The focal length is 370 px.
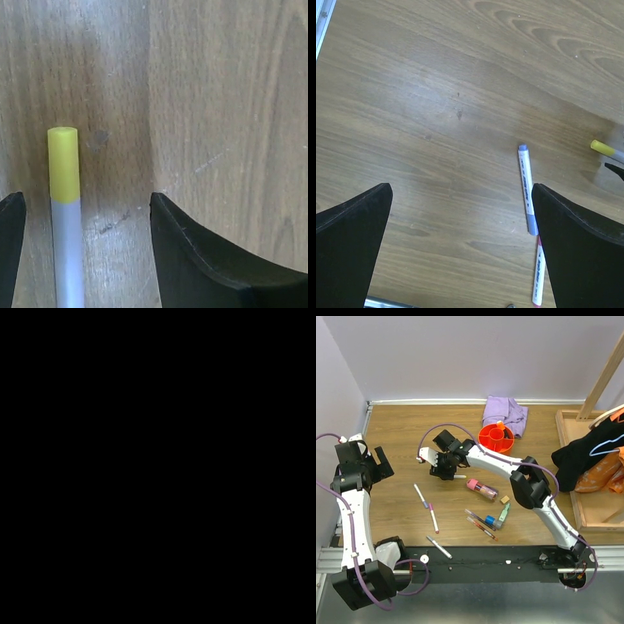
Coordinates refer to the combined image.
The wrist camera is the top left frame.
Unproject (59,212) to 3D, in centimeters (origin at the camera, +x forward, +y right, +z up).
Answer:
(15.5, -4.0, -2.5)

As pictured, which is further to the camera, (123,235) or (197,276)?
(123,235)

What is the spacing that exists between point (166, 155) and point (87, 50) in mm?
57

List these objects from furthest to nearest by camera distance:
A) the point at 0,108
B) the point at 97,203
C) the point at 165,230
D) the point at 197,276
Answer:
the point at 97,203 > the point at 0,108 > the point at 165,230 > the point at 197,276

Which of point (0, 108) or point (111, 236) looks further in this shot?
point (111, 236)

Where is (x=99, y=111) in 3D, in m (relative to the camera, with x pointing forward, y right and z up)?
(0.156, -0.023, 0.018)

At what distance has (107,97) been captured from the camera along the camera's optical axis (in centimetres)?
15.5

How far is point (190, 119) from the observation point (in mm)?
167

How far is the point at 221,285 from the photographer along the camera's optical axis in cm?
6.2

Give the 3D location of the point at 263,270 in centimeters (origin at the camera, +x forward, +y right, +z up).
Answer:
(7.5, 2.1, -2.3)

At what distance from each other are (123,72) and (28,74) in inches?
1.54

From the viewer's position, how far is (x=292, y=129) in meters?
0.18

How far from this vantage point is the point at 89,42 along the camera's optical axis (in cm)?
14.7

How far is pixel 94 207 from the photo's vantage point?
0.17m

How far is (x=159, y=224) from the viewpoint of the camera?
0.412 ft

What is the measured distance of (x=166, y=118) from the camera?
164 millimetres

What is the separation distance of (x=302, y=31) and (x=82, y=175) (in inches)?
4.52

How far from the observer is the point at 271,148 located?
0.595 ft

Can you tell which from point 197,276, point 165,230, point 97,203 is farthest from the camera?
point 97,203

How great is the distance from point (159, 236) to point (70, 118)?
0.06 meters

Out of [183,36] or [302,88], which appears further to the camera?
[302,88]

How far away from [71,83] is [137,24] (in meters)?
0.04

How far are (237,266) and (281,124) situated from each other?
11.5cm
